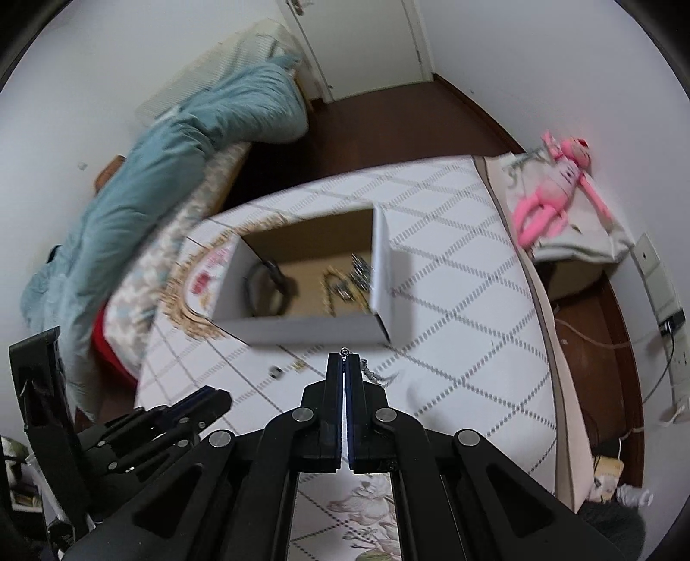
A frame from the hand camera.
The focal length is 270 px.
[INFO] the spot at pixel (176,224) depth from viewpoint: 52.5 cm.
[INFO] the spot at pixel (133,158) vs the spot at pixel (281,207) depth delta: 38.6 cm.
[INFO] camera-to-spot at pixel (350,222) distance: 27.5 cm.
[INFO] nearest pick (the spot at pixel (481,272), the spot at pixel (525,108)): The spot at pixel (481,272).
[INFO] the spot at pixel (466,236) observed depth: 28.3 cm.
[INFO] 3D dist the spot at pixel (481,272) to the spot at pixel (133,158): 136.6 cm.
